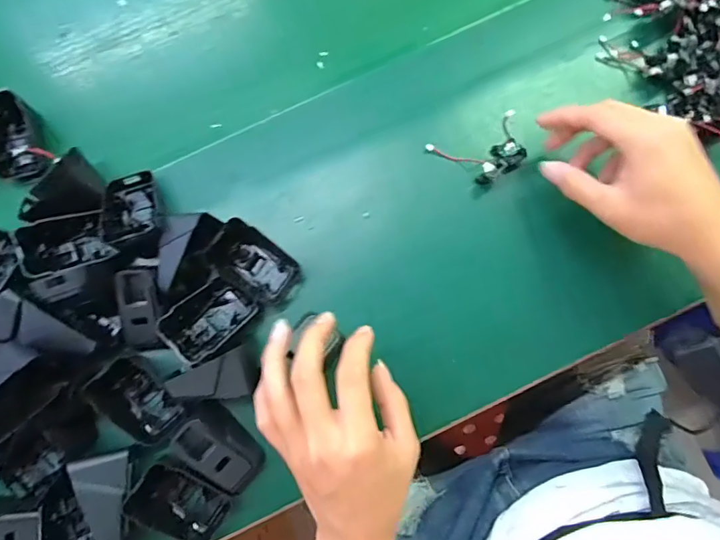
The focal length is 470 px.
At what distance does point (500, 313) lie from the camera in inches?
16.07

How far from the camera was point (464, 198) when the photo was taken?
404 mm

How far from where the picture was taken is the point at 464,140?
40.1 cm

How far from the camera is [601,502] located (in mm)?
415

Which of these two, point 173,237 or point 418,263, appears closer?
point 173,237

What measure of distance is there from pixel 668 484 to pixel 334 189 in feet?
1.333

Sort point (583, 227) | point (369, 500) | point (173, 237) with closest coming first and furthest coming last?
point (369, 500), point (173, 237), point (583, 227)

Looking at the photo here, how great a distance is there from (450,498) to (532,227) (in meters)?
0.278

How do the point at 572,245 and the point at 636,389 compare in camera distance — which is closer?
the point at 572,245

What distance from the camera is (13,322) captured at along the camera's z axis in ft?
1.135

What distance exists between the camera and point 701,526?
374 millimetres

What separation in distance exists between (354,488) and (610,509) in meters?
0.266

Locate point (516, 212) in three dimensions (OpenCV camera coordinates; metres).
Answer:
(0.133, -0.049, 0.396)

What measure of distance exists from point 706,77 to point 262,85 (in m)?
0.389

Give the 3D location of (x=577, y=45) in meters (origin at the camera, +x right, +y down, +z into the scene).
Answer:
(0.193, -0.199, 0.416)

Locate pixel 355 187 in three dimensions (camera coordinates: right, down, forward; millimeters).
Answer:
(-4, -72, 407)

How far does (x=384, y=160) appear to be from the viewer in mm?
408

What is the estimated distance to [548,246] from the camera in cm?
39.6

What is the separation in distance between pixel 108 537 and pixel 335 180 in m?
0.317

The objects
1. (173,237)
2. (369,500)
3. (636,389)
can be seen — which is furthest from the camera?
(636,389)

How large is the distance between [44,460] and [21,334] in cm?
10.7

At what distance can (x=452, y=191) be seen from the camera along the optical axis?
0.405 meters
